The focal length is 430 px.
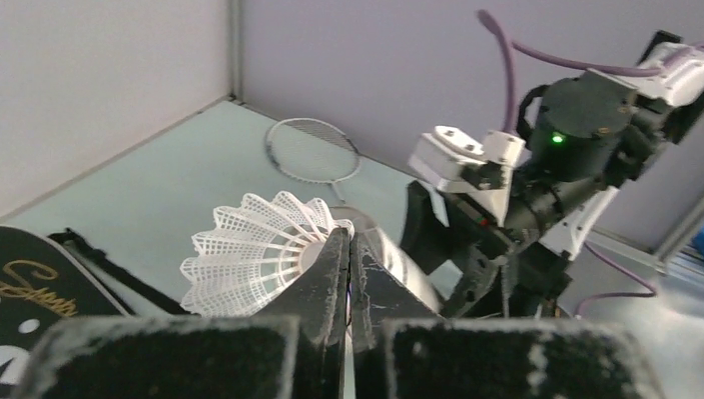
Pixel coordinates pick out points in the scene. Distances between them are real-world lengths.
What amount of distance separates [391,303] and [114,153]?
0.885 metres

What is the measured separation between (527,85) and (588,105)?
1.828 ft

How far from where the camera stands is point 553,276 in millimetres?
578

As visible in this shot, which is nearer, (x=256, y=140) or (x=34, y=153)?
(x=34, y=153)

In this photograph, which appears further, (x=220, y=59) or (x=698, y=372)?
(x=220, y=59)

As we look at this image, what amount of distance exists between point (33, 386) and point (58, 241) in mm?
728

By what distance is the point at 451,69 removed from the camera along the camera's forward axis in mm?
839

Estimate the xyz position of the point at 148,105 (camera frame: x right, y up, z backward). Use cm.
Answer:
(-41.1, 18.9, -86.0)

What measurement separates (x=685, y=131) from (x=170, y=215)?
2.472 feet

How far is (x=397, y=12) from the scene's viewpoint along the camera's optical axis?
32.41 inches

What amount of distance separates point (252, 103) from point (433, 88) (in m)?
0.486

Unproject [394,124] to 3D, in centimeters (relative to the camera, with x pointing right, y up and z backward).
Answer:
(9.7, 16.9, -96.3)

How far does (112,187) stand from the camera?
75.5 centimetres

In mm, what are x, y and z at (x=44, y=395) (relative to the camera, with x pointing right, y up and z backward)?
(-22, -14, -31)

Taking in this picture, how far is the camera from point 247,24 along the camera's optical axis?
3.224 ft

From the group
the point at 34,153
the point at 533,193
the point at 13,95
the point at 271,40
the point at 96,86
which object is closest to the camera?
the point at 533,193

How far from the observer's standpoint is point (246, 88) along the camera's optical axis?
3.581ft

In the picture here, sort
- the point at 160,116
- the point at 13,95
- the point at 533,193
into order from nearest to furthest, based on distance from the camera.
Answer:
the point at 533,193
the point at 13,95
the point at 160,116

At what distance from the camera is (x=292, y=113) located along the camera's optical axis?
3.516 feet

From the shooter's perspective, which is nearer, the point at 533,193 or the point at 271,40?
the point at 533,193

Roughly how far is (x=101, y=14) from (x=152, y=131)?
0.260m

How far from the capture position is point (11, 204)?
0.685 meters

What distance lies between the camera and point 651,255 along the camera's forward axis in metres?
0.846
